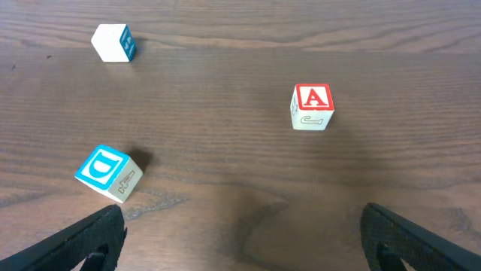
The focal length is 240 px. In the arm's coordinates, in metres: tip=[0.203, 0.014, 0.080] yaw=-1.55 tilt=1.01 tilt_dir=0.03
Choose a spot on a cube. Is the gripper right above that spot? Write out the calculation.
Cube: at (113, 40)
Spot straight below the gripper: (241, 255)
Offset right in the picture ≈ -0.133 m
Offset up in the picture ≈ 0.197 m
Picture right, in the arm's axes = (cos(yaw), sin(yaw)) = (cos(-1.55), sin(-1.55)) = (0.021, -1.000)
Picture up, in the arm's axes = (-sin(yaw), cos(yaw)) = (1.000, 0.021)
Move = offset right × picture right + offset up × picture up = -0.133 × (0.021, -1.000) + 0.197 × (1.000, 0.021) = (0.194, 0.137) m
Goal = tip + move = (0.203, 0.014) + (0.194, 0.137) = (0.397, 0.151) m
Distance to move = √(0.194² + 0.137²) = 0.237 m
Lined up (within 0.02 m)? 0.237 ≥ 0.02, so no
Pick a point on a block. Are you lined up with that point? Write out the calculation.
Block: at (109, 172)
Spot straight below the gripper: (241, 255)
Offset right in the picture ≈ -0.094 m
Offset up in the picture ≈ 0.049 m
Picture right, in the arm's axes = (cos(yaw), sin(yaw)) = (cos(-1.55), sin(-1.55)) = (0.021, -1.000)
Picture up, in the arm's axes = (-sin(yaw), cos(yaw)) = (1.000, 0.021)
Move = offset right × picture right + offset up × picture up = -0.094 × (0.021, -1.000) + 0.049 × (1.000, 0.021) = (0.047, 0.095) m
Goal = tip + move = (0.203, 0.014) + (0.047, 0.095) = (0.250, 0.109) m
Distance to move = √(0.047² + 0.095²) = 0.106 m
Lined up (within 0.02 m)? 0.106 ≥ 0.02, so no
